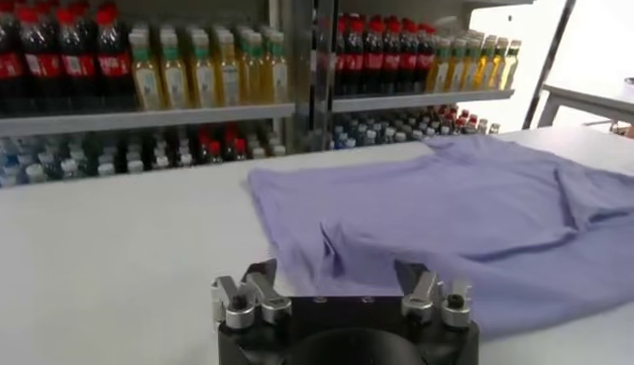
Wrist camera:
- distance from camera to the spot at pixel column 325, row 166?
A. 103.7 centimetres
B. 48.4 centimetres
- B
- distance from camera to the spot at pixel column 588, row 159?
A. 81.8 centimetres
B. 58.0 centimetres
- B
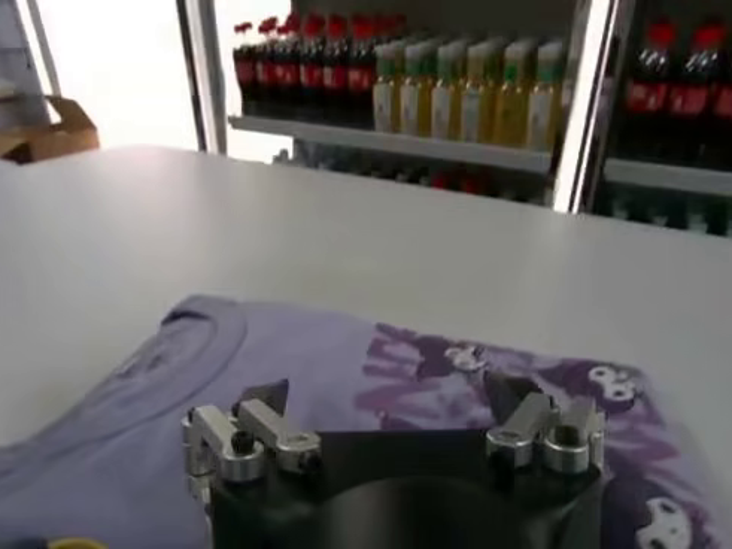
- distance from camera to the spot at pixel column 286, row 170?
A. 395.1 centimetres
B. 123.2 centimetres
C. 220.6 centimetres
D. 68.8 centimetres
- D
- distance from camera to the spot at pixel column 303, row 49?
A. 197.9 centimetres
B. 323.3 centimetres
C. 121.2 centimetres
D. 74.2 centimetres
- C
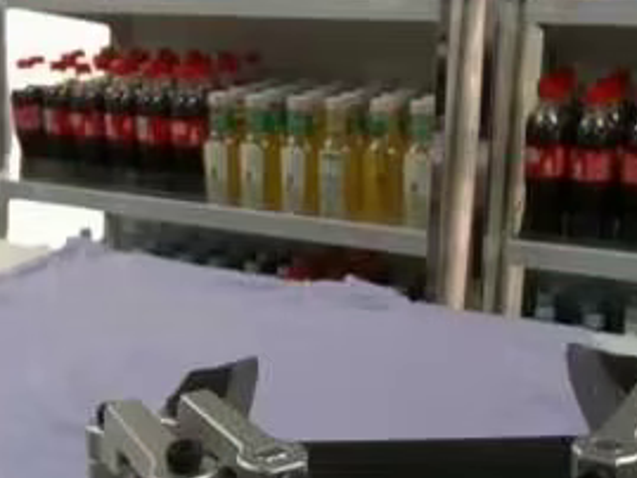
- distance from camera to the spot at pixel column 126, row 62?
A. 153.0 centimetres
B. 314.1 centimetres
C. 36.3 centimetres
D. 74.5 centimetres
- A
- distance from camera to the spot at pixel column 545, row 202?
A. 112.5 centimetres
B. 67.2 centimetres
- A
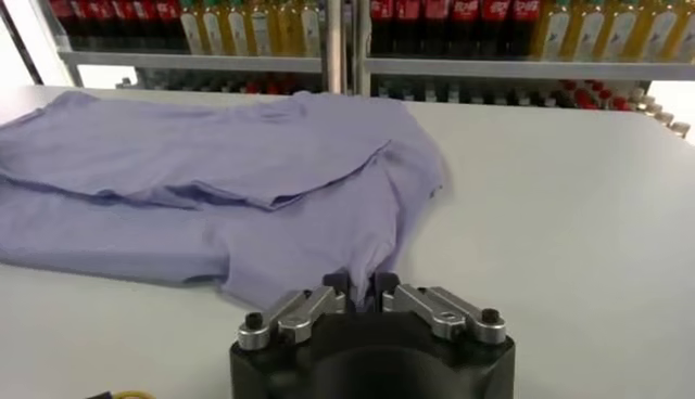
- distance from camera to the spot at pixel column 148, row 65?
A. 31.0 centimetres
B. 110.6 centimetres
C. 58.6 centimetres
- B
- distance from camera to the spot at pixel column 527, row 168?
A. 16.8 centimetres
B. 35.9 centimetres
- B
